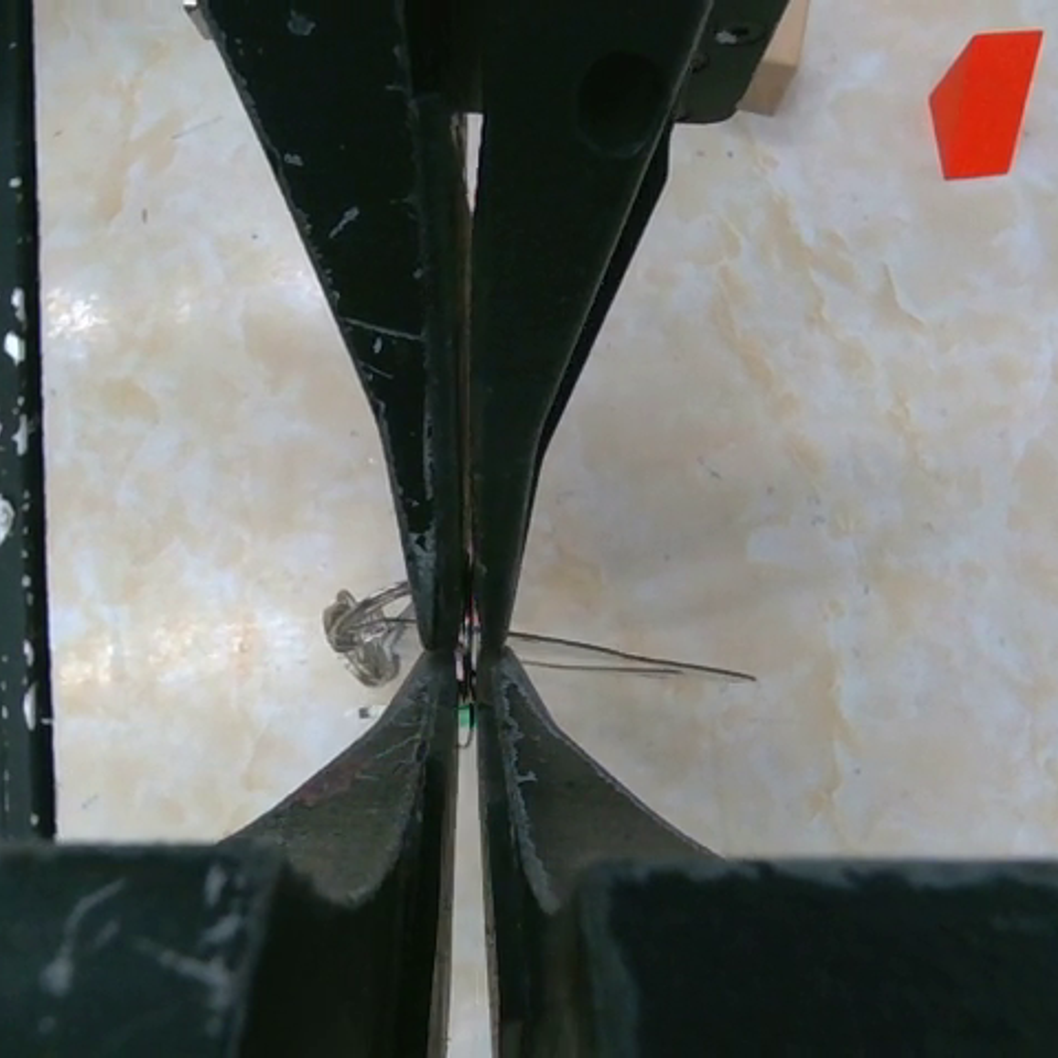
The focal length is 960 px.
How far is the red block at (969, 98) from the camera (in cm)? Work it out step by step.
True size ≈ 3.2 cm
Opposite edges: (934, 90), (1024, 112)
Size in pixels = sqrt((1024 - 934)^2 + (112 - 90)^2) = 93 px
Depth = focal length * true size / size in pixels = 960 * 3.2 / 93 = 33.0 cm
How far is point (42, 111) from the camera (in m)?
0.352
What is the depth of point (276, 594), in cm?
32.3
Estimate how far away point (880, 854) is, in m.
0.311
